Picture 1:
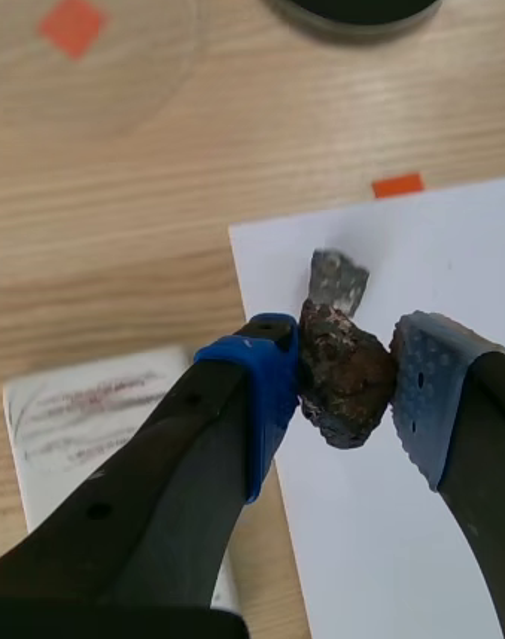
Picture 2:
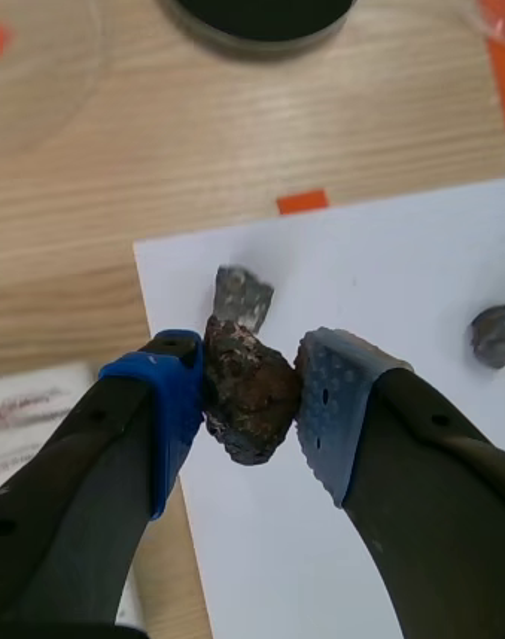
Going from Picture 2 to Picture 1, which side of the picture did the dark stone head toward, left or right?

Right

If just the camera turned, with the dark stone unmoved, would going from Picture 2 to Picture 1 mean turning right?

No

